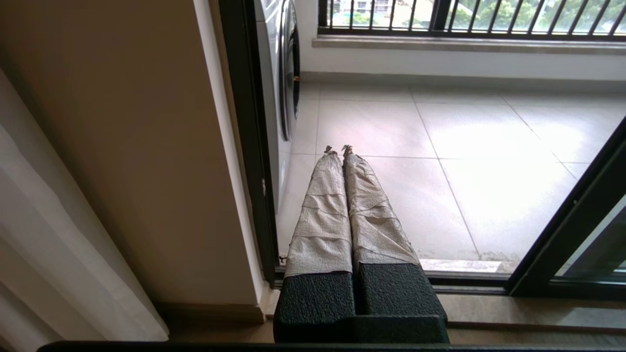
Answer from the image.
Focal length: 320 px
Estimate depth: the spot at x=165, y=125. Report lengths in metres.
0.45 m
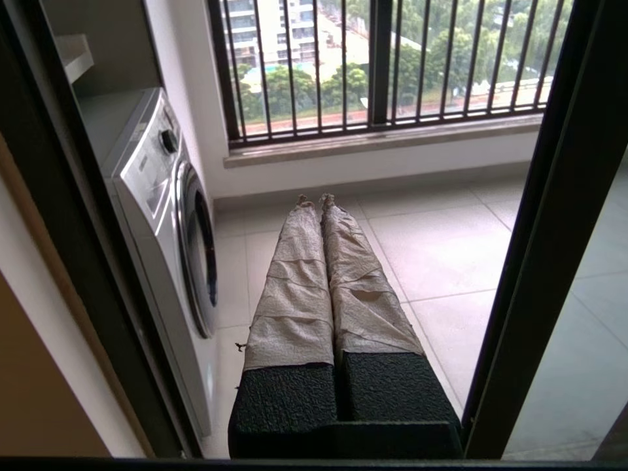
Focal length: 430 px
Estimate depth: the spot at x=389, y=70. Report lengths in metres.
2.18 m
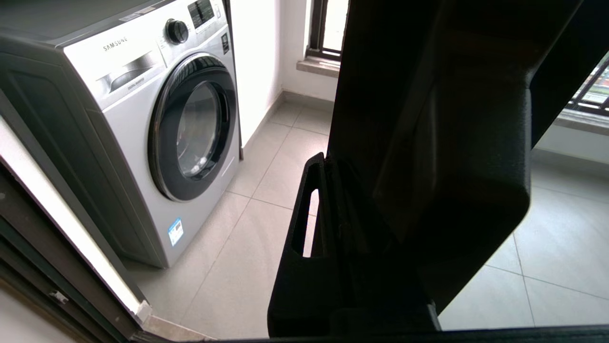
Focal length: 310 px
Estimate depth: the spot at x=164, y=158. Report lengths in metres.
0.90 m
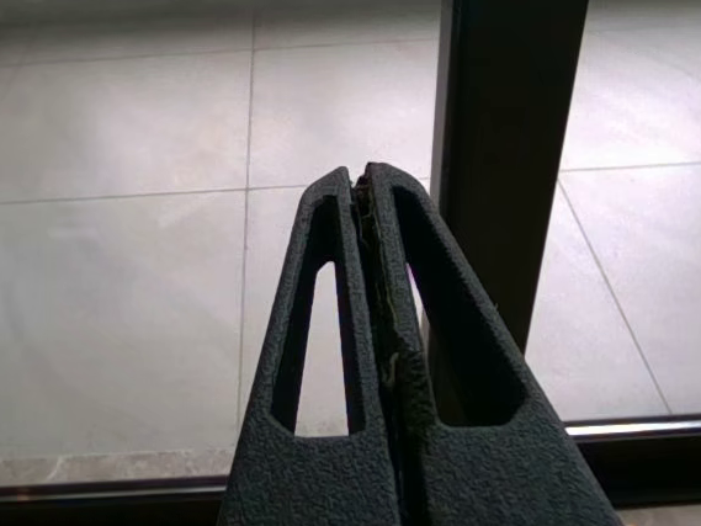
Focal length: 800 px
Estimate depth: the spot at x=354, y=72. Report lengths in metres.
1.84 m
